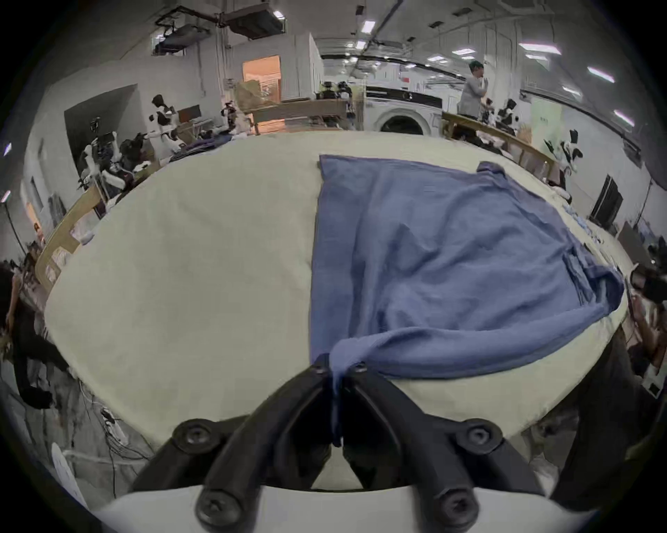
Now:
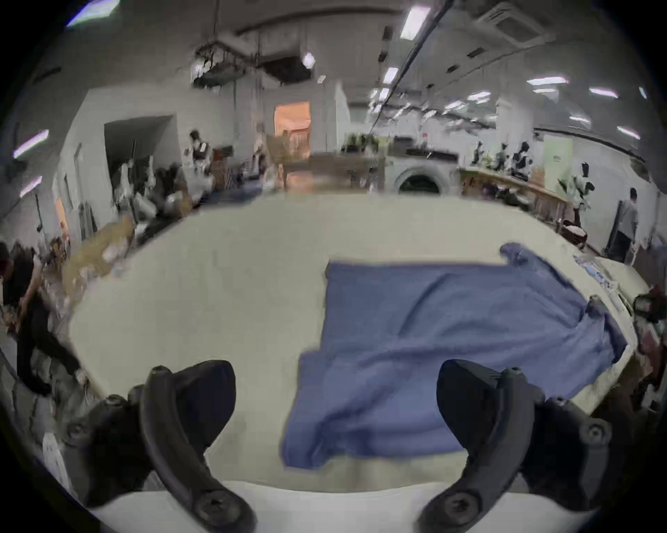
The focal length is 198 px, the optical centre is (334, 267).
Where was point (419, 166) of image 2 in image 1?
[400, 108]
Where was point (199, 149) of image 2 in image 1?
[164, 113]
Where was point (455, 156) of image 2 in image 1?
[438, 100]
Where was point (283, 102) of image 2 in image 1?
[251, 58]
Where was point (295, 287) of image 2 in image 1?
[271, 205]
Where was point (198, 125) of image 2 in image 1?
[162, 90]
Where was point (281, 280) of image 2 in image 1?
[254, 201]
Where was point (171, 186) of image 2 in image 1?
[137, 157]
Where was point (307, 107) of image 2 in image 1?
[277, 61]
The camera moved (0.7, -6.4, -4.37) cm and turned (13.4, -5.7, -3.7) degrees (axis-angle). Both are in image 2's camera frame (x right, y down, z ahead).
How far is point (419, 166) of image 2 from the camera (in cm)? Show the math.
In image 1: (400, 108)
Lens distortion: too large to triangulate
Estimated depth ≈ 122.6 cm
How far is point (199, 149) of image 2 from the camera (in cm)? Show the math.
In image 1: (164, 113)
Lens distortion: too large to triangulate
Estimated depth ≈ 249.4 cm
